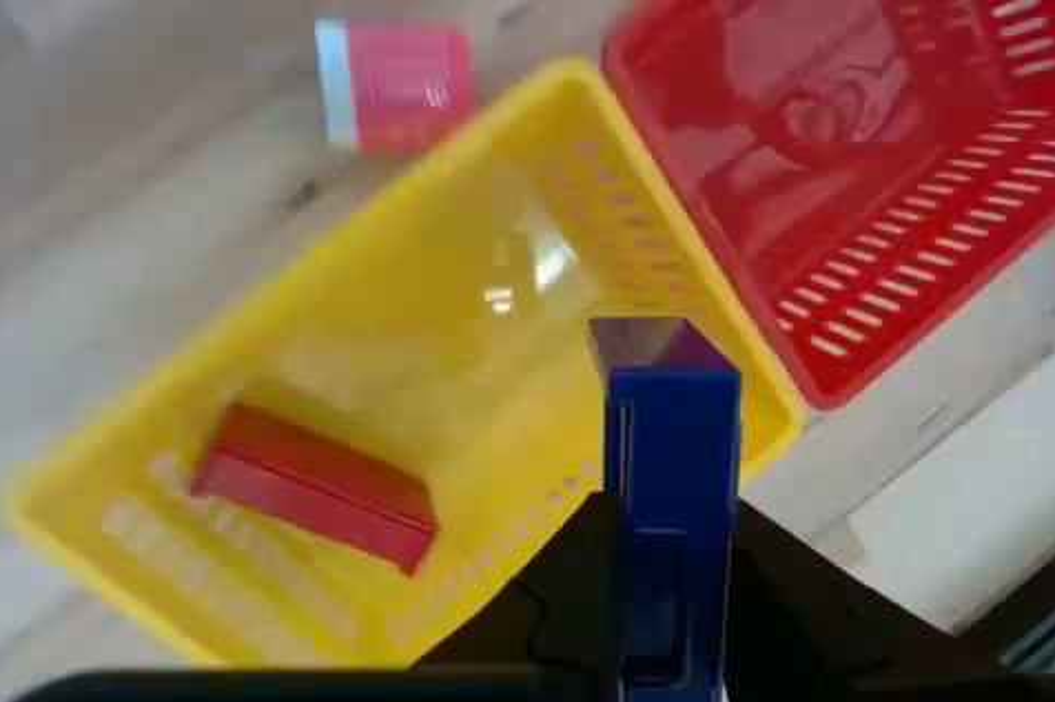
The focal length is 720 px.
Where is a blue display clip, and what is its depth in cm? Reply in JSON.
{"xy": [670, 377], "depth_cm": 8.4}
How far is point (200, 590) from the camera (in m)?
0.175
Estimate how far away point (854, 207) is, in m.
0.247
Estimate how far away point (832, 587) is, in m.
0.074
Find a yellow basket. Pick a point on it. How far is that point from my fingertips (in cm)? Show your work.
Where the fingertips would meet: pixel (669, 524), depth ~ 10.9 cm
Yellow basket: pixel (408, 344), depth ~ 21.2 cm
Ahead = object depth - fingertip depth = 21.2 - 10.9 = 10.3 cm
Right of the fingertips ~ -6.7 cm
Down from the fingertips ~ -3.6 cm
Straight-line distance = sqrt(ahead**2 + right**2 + down**2) = sqrt(10.3**2 + (-6.7)**2 + (-3.6)**2) = 12.8 cm
